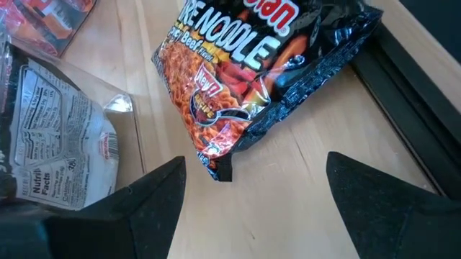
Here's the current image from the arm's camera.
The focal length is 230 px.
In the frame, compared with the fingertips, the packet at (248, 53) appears higher.
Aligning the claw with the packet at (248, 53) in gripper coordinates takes 0.002m to the left and 0.050m up.
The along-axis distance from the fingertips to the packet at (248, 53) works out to 0.031m.
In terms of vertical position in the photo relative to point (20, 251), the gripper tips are further up.
